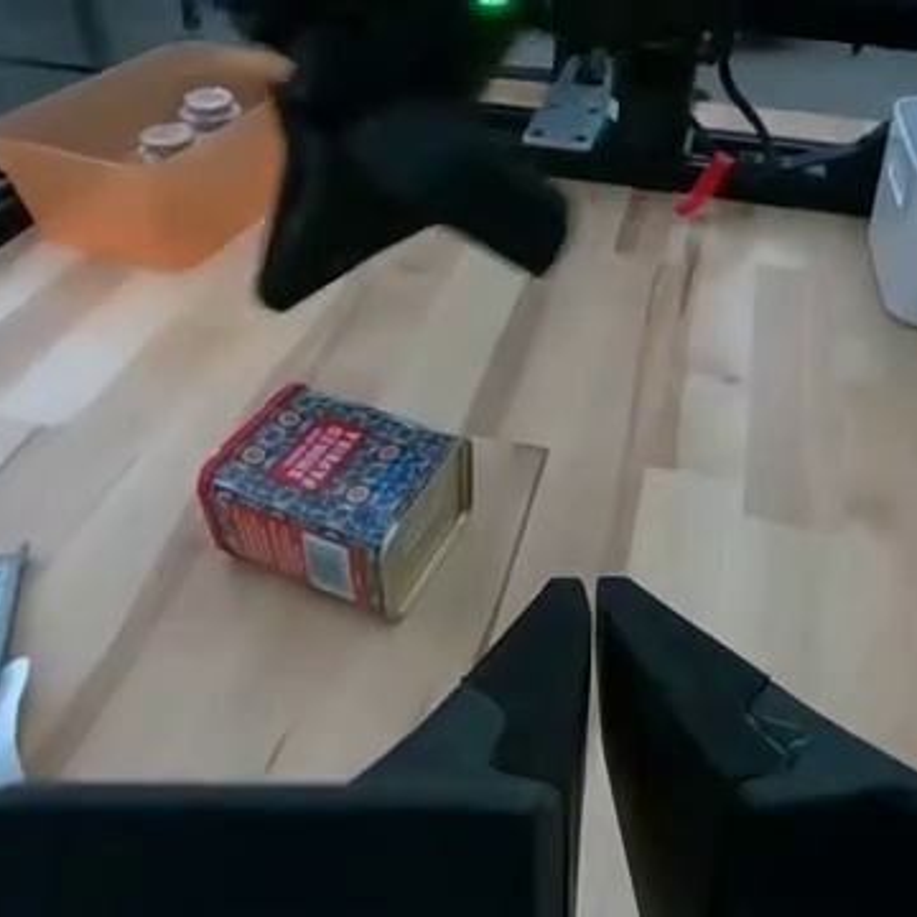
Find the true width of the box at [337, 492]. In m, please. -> 0.095 metres
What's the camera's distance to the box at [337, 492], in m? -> 0.296 metres
